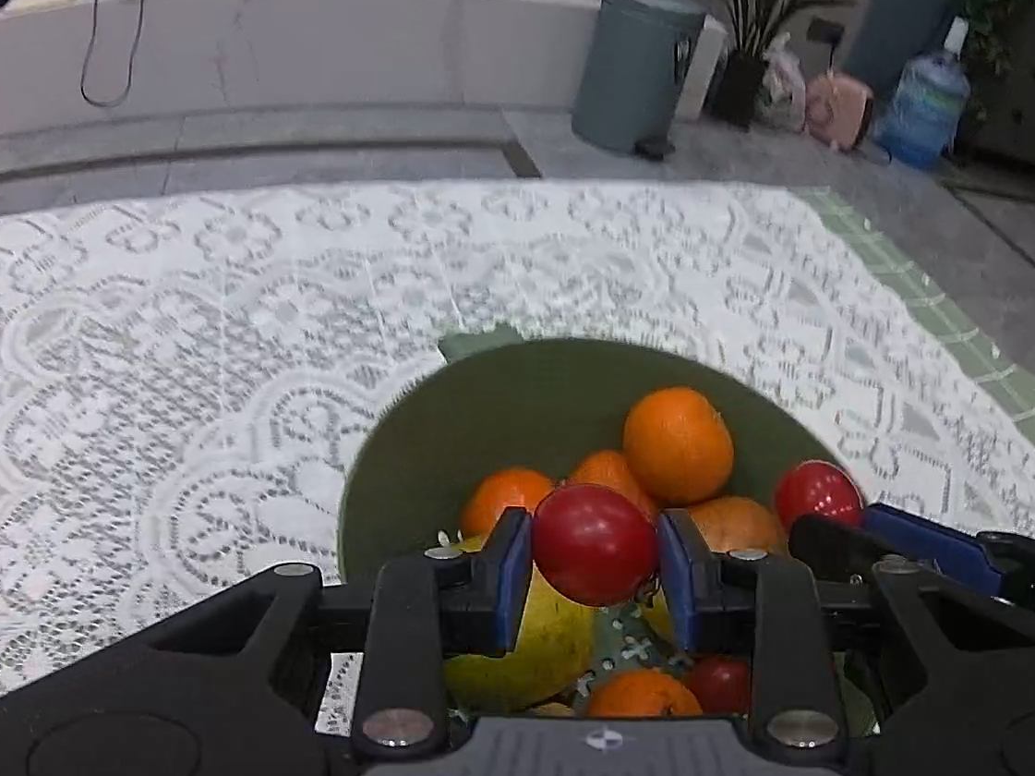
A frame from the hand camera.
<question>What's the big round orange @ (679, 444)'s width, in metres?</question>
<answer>Around 0.042 m, I'd say.</answer>
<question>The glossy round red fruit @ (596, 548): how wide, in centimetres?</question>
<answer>The glossy round red fruit @ (596, 548): about 2.9 cm.</answer>
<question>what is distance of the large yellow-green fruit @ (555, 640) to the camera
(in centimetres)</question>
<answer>Close to 21.4 cm.</answer>
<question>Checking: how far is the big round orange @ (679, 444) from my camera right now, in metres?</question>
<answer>It's about 0.269 m away.</answer>
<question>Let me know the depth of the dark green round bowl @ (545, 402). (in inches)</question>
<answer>Its depth is about 11.4 in.</answer>
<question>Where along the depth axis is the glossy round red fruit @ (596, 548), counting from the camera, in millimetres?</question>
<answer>About 144 mm.</answer>
